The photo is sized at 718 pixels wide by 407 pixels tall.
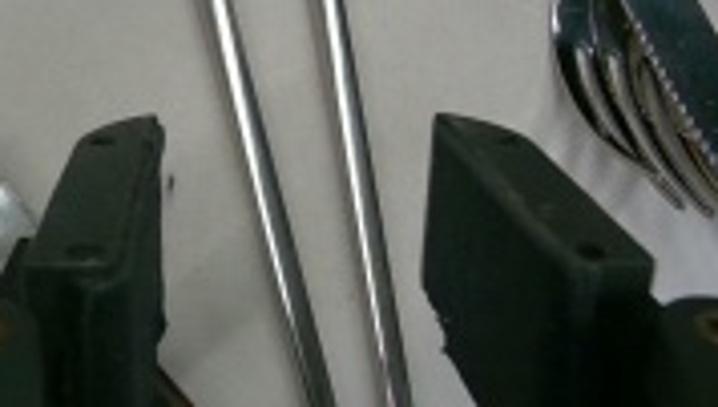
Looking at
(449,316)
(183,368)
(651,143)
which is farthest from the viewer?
(651,143)

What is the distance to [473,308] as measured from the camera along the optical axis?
9.4 centimetres

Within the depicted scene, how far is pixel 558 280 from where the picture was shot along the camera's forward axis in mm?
76

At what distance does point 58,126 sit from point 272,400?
0.182 ft

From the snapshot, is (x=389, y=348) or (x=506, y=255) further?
(x=389, y=348)

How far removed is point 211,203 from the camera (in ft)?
0.465

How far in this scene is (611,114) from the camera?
16.5cm

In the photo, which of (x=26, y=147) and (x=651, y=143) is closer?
(x=26, y=147)

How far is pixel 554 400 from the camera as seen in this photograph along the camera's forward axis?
0.079m

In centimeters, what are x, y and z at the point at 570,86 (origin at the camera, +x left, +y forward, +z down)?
(-3.8, 16.7, -2.2)

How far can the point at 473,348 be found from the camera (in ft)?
0.313

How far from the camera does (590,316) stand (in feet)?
0.245

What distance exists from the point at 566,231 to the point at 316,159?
7.5 cm

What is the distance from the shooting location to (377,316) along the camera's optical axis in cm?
14.2

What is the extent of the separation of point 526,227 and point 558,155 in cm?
8.5

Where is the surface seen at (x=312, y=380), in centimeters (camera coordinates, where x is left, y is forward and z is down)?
(0.7, 13.5, 2.7)

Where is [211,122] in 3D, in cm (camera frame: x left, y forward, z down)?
(2.5, 14.6, -1.4)

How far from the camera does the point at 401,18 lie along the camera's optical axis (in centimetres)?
16.4

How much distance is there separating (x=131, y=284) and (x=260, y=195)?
0.070m

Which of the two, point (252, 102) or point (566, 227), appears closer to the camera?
point (566, 227)

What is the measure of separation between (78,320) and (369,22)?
0.104 m

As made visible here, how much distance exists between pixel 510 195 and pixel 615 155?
0.286ft

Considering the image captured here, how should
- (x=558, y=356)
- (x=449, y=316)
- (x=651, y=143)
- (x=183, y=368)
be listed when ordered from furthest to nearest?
1. (x=651, y=143)
2. (x=183, y=368)
3. (x=449, y=316)
4. (x=558, y=356)
